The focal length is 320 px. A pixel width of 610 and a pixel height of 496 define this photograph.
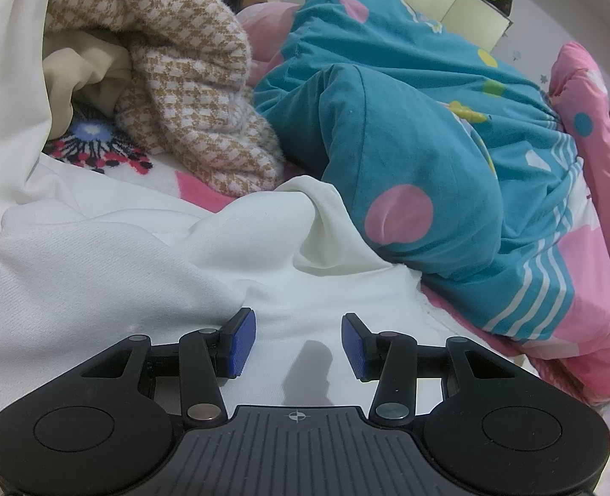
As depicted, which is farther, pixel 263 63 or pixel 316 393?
pixel 263 63

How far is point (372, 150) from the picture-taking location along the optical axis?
22.1cm

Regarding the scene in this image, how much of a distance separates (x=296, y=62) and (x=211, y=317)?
35.5 cm

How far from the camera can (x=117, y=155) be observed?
19.4cm

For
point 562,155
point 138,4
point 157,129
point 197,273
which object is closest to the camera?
point 197,273

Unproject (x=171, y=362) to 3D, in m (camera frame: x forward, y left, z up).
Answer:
(0.085, 0.040, -0.034)

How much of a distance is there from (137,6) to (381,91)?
0.193 metres

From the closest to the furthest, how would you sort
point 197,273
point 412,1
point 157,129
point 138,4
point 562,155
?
1. point 197,273
2. point 138,4
3. point 157,129
4. point 562,155
5. point 412,1

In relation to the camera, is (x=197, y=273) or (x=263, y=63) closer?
(x=197, y=273)

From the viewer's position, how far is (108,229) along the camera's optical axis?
9.6 centimetres

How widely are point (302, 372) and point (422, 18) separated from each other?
598 millimetres

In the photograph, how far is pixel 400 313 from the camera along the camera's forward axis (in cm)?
23.0

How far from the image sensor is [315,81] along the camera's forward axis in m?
0.259

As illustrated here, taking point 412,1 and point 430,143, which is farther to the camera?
point 412,1

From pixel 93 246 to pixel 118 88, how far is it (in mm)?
181

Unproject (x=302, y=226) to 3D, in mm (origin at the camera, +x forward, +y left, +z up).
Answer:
(179, 1, 12)

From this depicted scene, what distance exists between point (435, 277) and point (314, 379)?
19.7cm

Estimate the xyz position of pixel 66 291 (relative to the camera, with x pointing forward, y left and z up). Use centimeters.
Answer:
(7.8, 7.5, -1.4)

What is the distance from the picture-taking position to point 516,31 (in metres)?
1.441

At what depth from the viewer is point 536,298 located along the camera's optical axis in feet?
0.838

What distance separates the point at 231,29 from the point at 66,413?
237 mm

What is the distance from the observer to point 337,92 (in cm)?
22.2

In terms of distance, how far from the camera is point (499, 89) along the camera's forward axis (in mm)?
409
